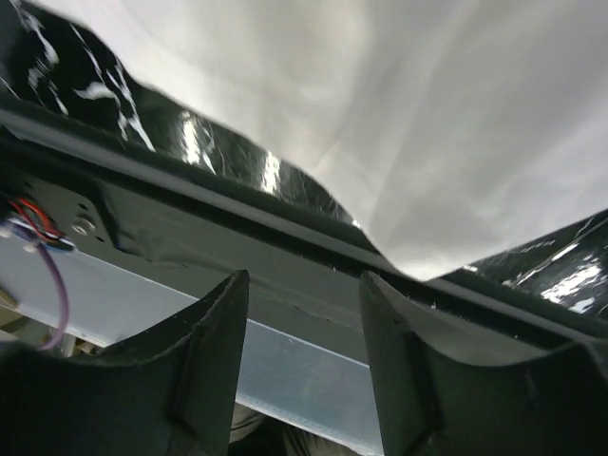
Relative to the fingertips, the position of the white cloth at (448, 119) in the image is higher.
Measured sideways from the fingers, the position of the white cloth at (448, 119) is 5.0 cm to the right.
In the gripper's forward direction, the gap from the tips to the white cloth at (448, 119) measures 2.8 cm.
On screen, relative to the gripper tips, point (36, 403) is lower.
